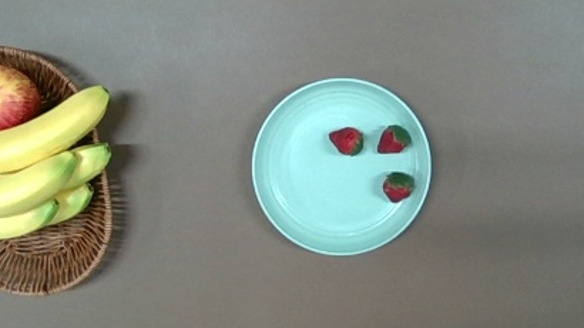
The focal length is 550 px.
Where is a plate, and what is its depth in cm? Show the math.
Pixel: (322, 216)
Edge pixels: (251, 167), (432, 167)
Size in the image = 432 − 251 = 181 px
Actual size ≈ 20.2 cm
Distance = focal length × actual size / size in the image = 550 × 20.2 / 181 = 61.4 cm
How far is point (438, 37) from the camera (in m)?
0.613
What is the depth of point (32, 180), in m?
0.544
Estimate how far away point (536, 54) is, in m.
0.616
